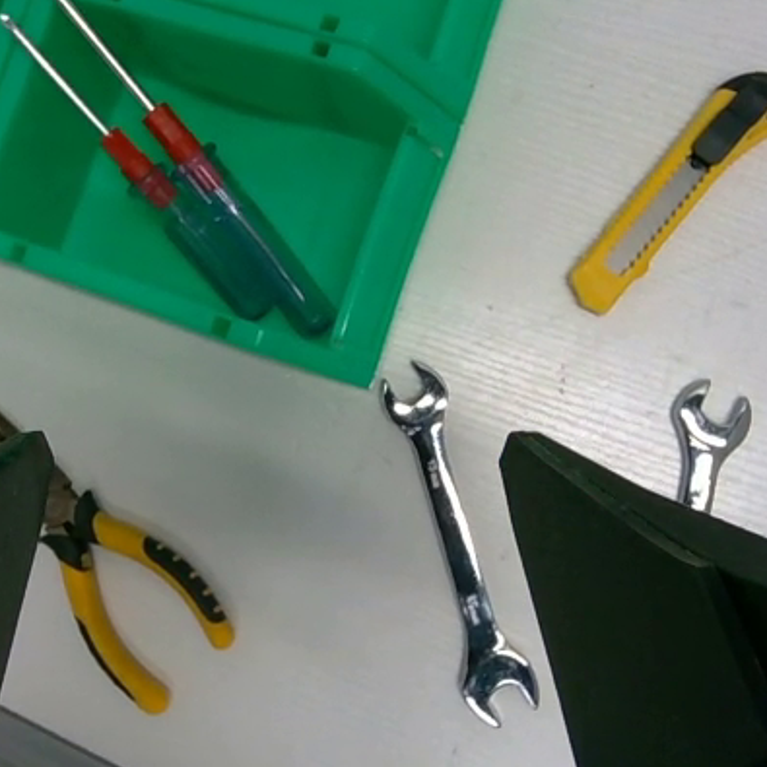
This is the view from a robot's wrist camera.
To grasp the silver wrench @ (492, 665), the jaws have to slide right.
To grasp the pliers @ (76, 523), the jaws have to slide left.
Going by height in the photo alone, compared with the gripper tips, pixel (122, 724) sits lower.
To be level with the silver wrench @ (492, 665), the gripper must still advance 0.027 m.
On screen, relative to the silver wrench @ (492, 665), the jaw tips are higher.
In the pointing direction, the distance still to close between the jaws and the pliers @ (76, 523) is 0.087 m.
